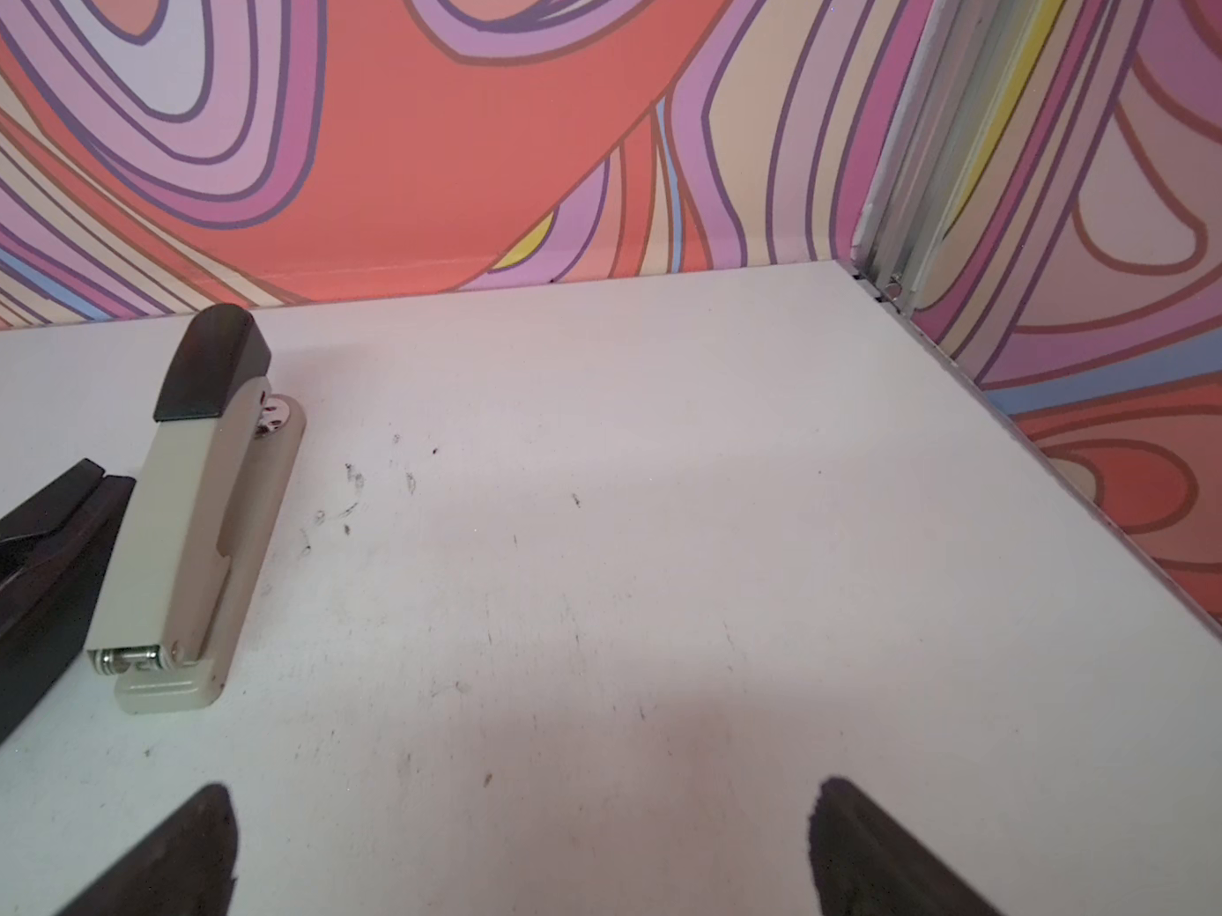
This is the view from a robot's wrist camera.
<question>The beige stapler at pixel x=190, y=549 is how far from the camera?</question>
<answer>around 20.2 centimeters</answer>
